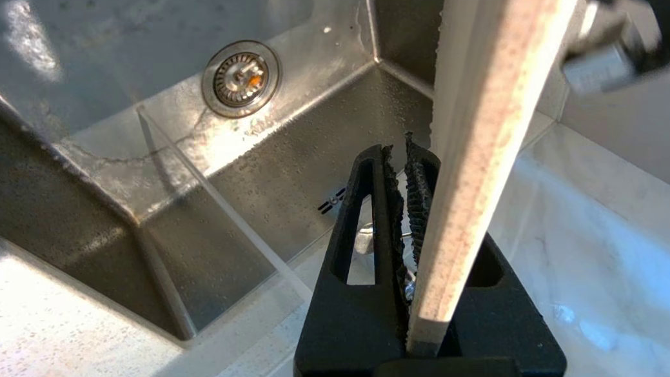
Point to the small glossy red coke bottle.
I can't spot any small glossy red coke bottle.
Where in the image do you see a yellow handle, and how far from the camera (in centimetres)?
I'd need a view that shows the yellow handle, and this one doesn't.
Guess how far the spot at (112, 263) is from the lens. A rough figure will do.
The depth is 47 centimetres.
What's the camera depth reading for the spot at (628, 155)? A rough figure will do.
71 centimetres from the camera.
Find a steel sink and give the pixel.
(108, 24)
